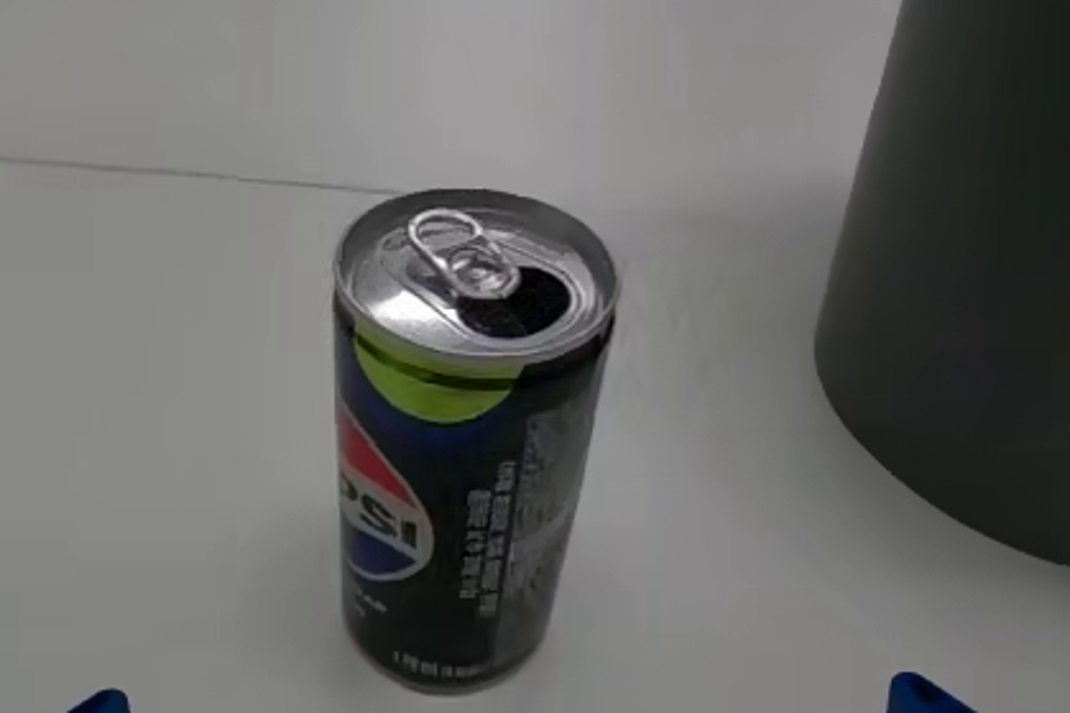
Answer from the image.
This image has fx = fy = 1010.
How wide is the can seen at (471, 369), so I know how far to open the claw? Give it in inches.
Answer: Best guess: 1.9 inches.
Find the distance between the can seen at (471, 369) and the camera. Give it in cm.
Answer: I'd estimate 16.7 centimetres.
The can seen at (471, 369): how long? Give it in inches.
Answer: Best guess, 4.4 inches.
